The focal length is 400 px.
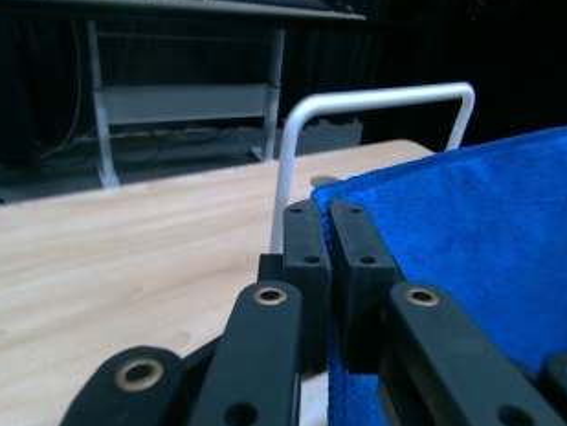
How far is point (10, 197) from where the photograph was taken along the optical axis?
1.483 meters

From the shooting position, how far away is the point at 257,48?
1998 mm

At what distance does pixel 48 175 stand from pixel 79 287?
5.080 feet

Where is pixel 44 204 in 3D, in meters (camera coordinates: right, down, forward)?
(-0.256, -0.009, 0.424)

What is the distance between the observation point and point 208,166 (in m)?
1.880

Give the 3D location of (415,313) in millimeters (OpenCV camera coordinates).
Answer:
(22, 17, 66)

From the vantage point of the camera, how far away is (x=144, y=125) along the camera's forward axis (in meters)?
2.026

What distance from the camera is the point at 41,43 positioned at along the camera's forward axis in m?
1.583

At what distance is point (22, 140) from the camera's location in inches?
53.32

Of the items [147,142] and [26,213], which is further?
[147,142]

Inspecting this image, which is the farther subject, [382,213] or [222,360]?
[382,213]

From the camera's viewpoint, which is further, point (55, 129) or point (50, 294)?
point (55, 129)

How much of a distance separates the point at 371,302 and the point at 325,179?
48.1 cm

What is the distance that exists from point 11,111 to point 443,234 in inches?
60.83

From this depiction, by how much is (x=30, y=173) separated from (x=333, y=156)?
1513 mm

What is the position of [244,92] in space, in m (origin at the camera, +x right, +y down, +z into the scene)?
(-0.173, -0.540, 1.786)

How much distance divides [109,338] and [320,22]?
1146mm

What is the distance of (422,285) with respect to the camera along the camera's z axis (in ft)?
0.241

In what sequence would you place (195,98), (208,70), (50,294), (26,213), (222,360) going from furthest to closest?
(208,70), (195,98), (26,213), (50,294), (222,360)

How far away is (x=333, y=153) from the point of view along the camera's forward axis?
2.057 ft

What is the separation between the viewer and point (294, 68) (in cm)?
225.4

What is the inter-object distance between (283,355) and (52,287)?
33.7 centimetres

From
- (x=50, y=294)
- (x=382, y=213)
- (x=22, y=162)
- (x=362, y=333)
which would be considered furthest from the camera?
(x=22, y=162)
